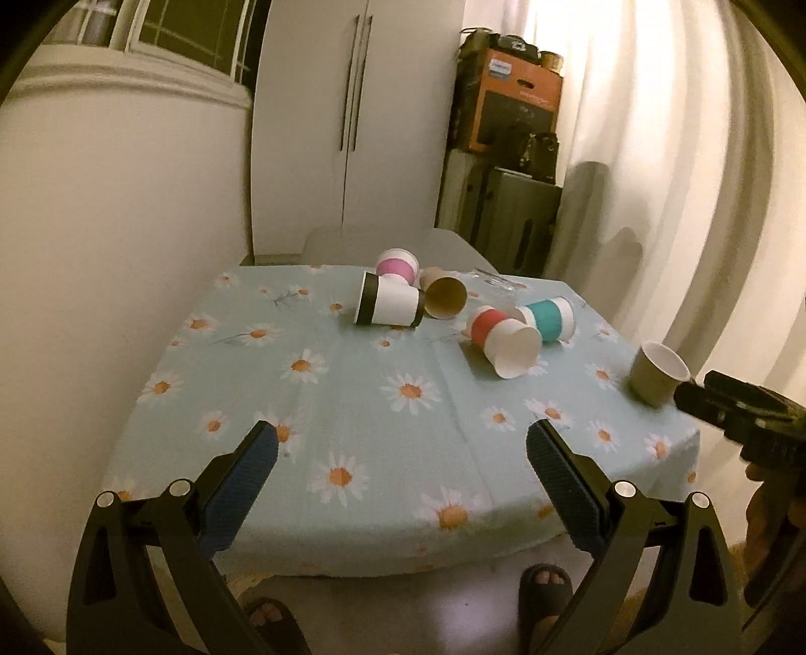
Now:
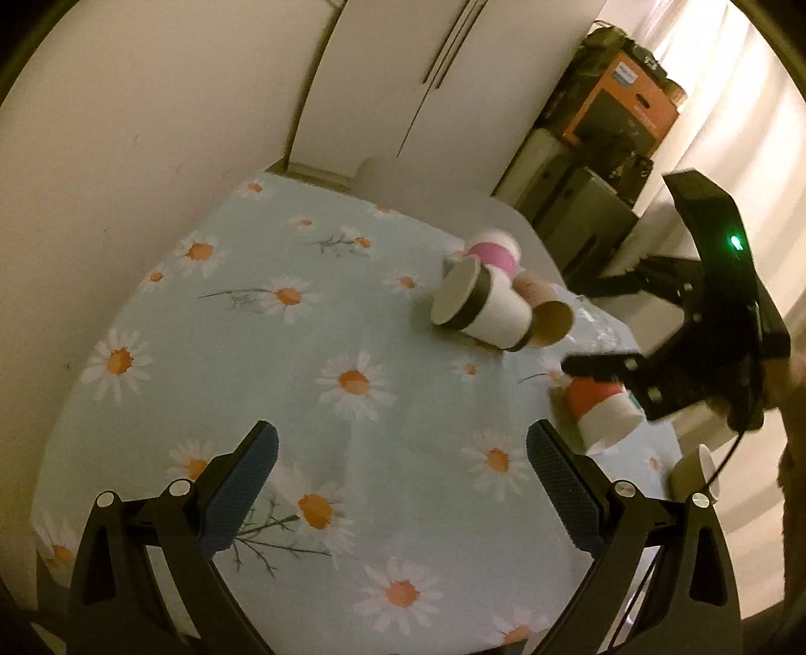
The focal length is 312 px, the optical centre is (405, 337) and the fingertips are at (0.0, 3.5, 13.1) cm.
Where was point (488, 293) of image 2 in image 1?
[377, 291]
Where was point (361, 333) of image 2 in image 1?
[305, 340]
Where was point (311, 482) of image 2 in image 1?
[277, 419]
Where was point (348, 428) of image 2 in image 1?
[299, 388]
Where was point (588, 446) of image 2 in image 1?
[500, 370]
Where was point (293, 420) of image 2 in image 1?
[267, 391]
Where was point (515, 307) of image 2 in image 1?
[405, 294]
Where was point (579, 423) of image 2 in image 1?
[485, 356]
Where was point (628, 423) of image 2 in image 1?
[521, 338]
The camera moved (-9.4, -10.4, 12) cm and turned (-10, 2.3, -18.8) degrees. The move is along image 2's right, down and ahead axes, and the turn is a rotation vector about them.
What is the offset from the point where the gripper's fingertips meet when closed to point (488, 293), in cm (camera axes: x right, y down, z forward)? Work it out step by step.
In image 1: (377, 291)
Lens distortion: small
With the camera's turn undone = (377, 291) rotated by (10, -2.3, 18.8) degrees = (389, 225)
Shift in x = 389 - 488 = -99 px
Pixels from centre = 389 - 405 = -16 px
Depth = (focal length * move right - pixels from centre * move ahead) / shift = (312 * (-9.4) - (-16) * 12) / (-99) = (-2932.8 - (-192)) / (-99) = -2740.8 / (-99) = 27.7 cm
Right of the camera ≈ 7.7 cm
Down from the camera ≈ -4.0 cm
Offset = (right, down, depth) - fingertips = (7.7, -4.0, 27.7) - (0.0, 3.5, 13.1) = (7.7, -7.5, 14.6) cm
Between the fingers? no
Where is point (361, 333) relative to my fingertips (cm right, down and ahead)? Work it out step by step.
In image 1: (305, 340)
Lens distortion: small
With the camera's turn undone = (305, 340) rotated by (10, -2.3, 18.8) degrees = (302, 250)
Shift in y = 250 - 333 = -83 px
Pixels from centre = 250 - 337 = -87 px
Depth = (focal length * move down - pixels from centre * move ahead) / shift = (312 * (-10.4) - (-87) * 12) / (-83) = (-3244.8 - (-1044)) / (-83) = -2200.8 / (-83) = 26.5 cm
Right of the camera = (x - centre x) * depth / focal length = (361 - 405) * 26.5 / 312 = -3.7 cm
Down from the camera = (y - centre y) * depth / focal length = (333 - 337) * 26.5 / 312 = -0.3 cm
Offset = (right, down, depth) - fingertips = (-3.7, -0.3, 26.5) - (0.0, 3.5, 13.1) = (-3.7, -3.8, 13.4) cm
Between the fingers? no
